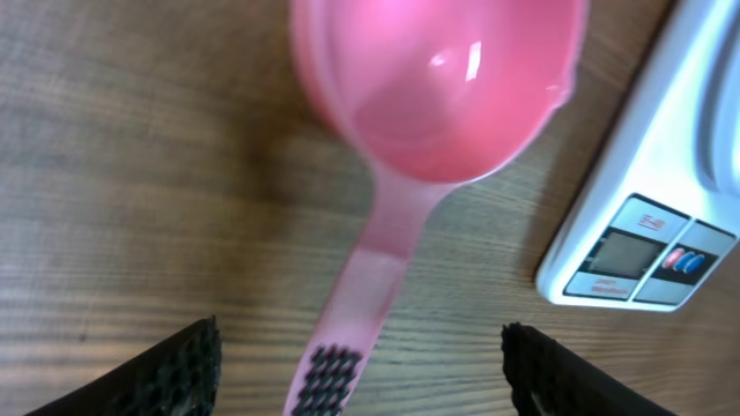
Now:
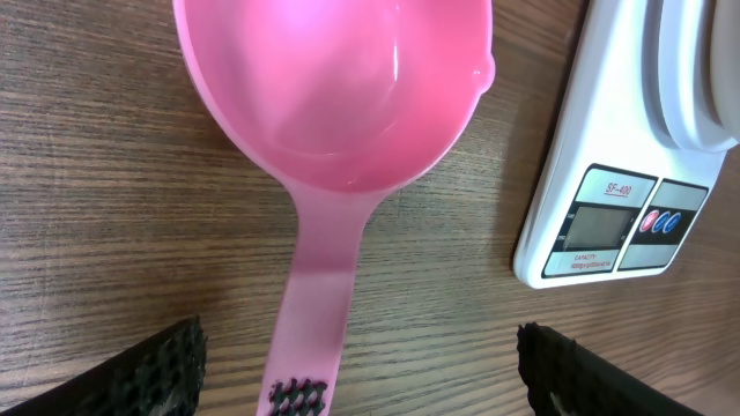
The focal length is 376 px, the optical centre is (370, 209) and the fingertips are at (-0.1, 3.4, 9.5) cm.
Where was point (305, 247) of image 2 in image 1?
[376, 224]
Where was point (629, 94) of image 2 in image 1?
[681, 133]
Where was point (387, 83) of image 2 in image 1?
[460, 83]
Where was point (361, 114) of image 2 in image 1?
[431, 109]
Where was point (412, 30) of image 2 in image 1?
[495, 37]
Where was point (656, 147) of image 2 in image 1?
[695, 187]
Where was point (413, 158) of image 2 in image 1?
[480, 158]
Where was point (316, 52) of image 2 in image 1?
[403, 43]
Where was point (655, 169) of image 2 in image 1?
[689, 208]
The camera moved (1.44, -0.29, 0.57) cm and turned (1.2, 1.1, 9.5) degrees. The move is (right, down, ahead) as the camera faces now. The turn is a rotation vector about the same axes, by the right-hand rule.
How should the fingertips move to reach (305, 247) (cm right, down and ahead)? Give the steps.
In image 1: (376, 224)
Lens distortion: small
Without the rotation = (376, 224) rotated by (-1.2, -1.1, -9.5) degrees = (372, 231)
Parallax in x = 372 - 305 = 67 px
Pixels from centre = 372 - 370 = 2 px
Depth = (focal length × move right - pixels from centre × move ahead) / parallax = (376 × 1.44 - 2 × 0.57) / 67 = (541.44 - 1.14) / 67 = 540.3 / 67 = 8.1 cm
Right of the camera = (x - centre x) × depth / focal length = (305 - 370) × 8.1 / 376 = -1.4 cm
Down from the camera = (y - centre y) × depth / focal length = (247 - 209) × 8.1 / 376 = 0.8 cm
From the fingertips = (right, down, depth) - fingertips = (-1.4, 0.8, 8.1) - (-0.1, 3.4, 9.5) = (-1.3, -2.6, -1.4) cm
Would closing now pinch that exact spot? no
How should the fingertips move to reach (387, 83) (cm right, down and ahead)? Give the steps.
In image 1: (460, 83)
Lens distortion: small
Without the rotation = (460, 83) rotated by (-1.2, -1.1, -9.5) degrees = (431, 80)
Parallax in x = 431 - 387 = 44 px
Pixels from centre = 431 - 370 = 61 px
Depth = (focal length × move right - pixels from centre × move ahead) / parallax = (376 × 1.44 - 61 × 0.57) / 44 = (541.44 - 34.77) / 44 = 506.67 / 44 = 11.5 cm
Right of the camera = (x - centre x) × depth / focal length = (387 - 370) × 11.5 / 376 = 0.5 cm
Down from the camera = (y - centre y) × depth / focal length = (83 - 209) × 11.5 / 376 = -3.9 cm
From the fingertips = (right, down, depth) - fingertips = (0.5, -3.9, 11.5) - (-0.1, 3.4, 9.5) = (0.6, -7.3, 2.0) cm
Would closing now pinch that exact spot? no
